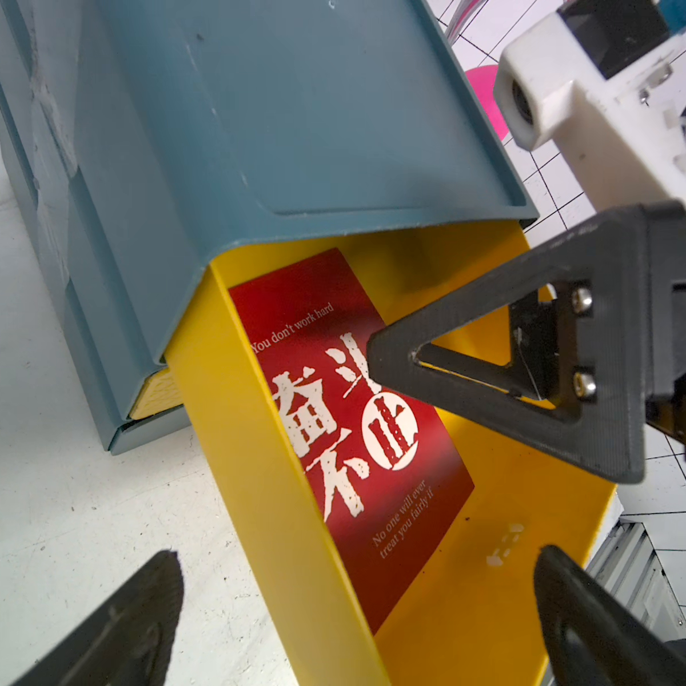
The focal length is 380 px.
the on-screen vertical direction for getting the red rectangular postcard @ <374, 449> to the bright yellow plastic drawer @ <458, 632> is down
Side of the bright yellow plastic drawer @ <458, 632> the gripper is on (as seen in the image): left
